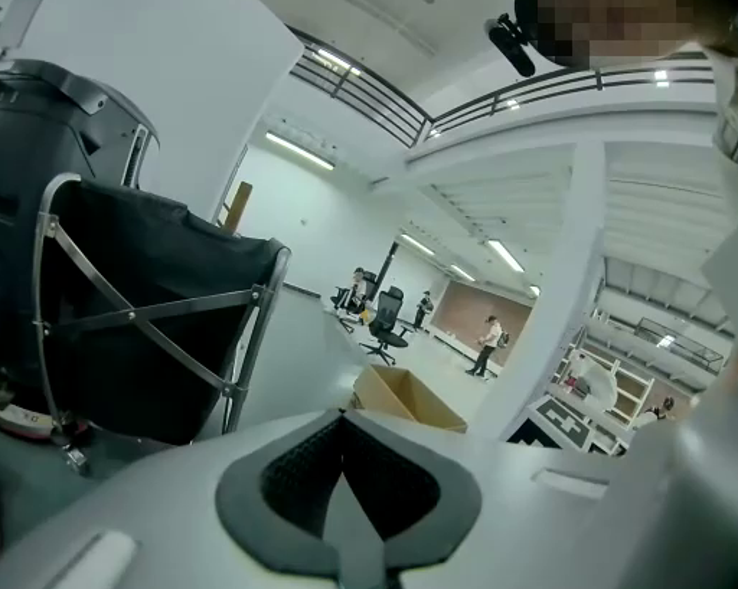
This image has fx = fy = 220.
Input: how far away is pixel column 303, row 339 from the camera in this shot
Report lengths in centimetres.
Output: About 202 cm
Input: which one is more distant pixel column 529, row 285 or pixel column 258, row 232
Output: Pixel column 529, row 285
Input: So how far away from us is pixel column 297, row 254 in this picture (centimetres)?
Output: About 375 cm
Input: distance from pixel column 544, row 330 to pixel column 303, row 339 (centimetres)?
Output: About 190 cm
Input: Depth to pixel column 544, row 330, please. Report lengths in centimetres.
Output: About 106 cm
Input: Along the viewing direction, how far away is pixel column 460, row 216 (centimetres)?
Output: About 369 cm
